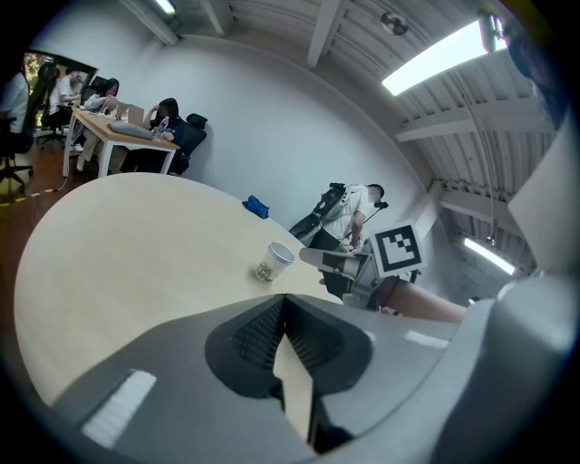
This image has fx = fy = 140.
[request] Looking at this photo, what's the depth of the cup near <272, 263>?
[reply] 31.1 centimeters.
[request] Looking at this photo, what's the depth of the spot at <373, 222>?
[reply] 197.7 centimeters.
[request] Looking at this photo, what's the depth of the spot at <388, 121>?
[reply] 134.5 centimeters.
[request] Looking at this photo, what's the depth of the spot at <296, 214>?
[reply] 189.7 centimeters.
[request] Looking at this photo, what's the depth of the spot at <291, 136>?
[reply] 153.6 centimeters.
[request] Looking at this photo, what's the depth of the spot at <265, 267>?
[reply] 31.9 centimeters.
